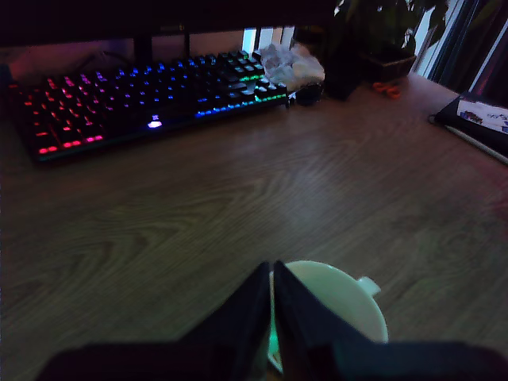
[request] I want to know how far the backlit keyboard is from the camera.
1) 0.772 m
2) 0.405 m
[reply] 2) 0.405 m
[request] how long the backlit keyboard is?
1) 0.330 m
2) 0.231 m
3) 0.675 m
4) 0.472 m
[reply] 1) 0.330 m
